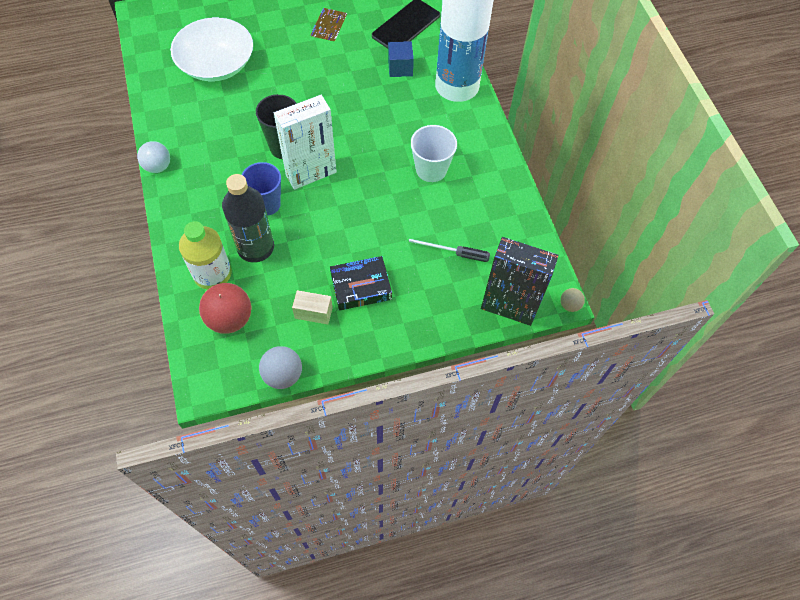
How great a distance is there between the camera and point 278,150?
4.433 ft

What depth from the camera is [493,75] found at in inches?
95.48

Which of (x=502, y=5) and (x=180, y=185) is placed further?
(x=502, y=5)

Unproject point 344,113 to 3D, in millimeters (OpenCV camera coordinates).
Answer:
(-108, -363, 1432)

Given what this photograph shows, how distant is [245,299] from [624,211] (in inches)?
37.26

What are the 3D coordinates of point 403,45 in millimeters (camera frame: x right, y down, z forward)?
(7, -502, 1453)

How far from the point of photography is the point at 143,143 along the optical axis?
1.389 metres

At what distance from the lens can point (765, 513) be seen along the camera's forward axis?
1.797 m

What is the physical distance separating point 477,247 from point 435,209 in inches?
4.23

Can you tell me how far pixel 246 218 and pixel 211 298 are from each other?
5.43 inches

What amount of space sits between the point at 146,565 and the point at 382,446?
3.256 ft

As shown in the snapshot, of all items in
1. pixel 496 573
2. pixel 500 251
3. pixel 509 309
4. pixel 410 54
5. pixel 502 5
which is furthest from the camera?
pixel 502 5

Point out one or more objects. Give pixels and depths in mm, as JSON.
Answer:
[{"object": "bowl", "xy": [212, 49], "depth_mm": 1495}, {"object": "block", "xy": [312, 307], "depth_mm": 1194}]

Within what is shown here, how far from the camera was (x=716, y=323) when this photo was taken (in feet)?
4.707

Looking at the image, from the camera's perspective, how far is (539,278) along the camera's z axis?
1.095m

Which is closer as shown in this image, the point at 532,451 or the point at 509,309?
the point at 509,309

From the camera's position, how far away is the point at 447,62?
1371mm

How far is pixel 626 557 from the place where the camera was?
5.722ft
